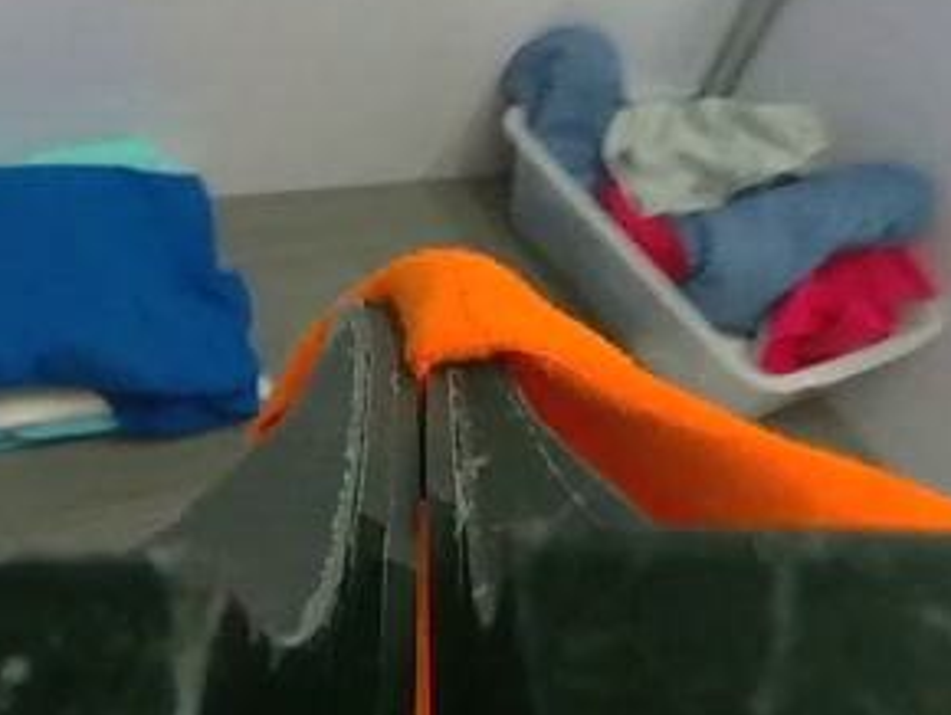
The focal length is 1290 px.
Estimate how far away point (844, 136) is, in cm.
114.7
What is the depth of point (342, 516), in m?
0.084
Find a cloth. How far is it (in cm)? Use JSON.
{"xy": [687, 155], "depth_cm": 108.2}
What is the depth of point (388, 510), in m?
0.087
